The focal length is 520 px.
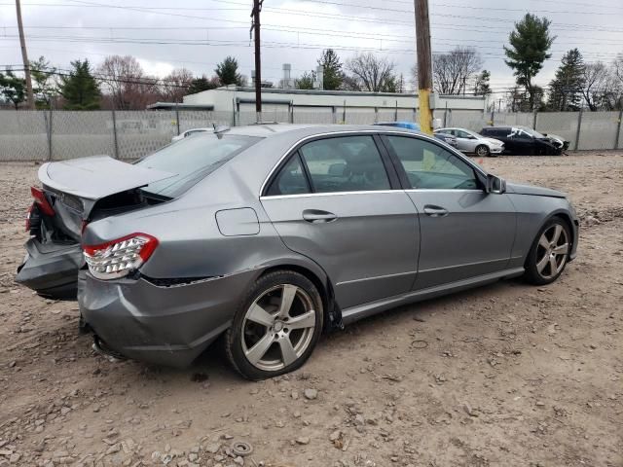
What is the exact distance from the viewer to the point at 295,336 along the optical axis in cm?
328

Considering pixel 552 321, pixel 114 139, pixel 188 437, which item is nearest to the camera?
pixel 188 437

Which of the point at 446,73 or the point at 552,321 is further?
the point at 446,73

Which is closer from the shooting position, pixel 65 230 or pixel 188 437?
pixel 188 437

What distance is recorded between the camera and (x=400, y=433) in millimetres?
2684

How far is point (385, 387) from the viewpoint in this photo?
3.11 meters

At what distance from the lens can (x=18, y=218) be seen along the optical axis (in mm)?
8102

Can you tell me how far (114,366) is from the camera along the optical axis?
3354 millimetres

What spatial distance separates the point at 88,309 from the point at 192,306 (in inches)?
21.2

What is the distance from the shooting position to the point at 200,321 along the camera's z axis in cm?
276

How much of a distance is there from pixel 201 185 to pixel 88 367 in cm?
147

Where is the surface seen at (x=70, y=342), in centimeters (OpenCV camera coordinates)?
(-173, 79, 374)

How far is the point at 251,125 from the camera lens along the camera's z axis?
398cm

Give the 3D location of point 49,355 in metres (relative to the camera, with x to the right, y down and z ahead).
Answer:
(-1.79, 0.83, 3.54)

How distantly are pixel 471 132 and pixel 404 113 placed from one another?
8.21 m

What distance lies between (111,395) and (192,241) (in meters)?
1.10

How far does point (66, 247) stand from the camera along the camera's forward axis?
3.19 metres

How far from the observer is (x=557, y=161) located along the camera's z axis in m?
21.0

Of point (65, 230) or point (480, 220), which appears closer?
point (65, 230)

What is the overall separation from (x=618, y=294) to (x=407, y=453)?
3132mm

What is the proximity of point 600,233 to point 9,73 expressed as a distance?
171 ft

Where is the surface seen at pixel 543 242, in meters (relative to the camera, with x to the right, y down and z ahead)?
(2.13, 0.08, 4.77)

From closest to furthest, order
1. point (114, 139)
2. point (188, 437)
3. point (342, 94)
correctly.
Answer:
1. point (188, 437)
2. point (114, 139)
3. point (342, 94)
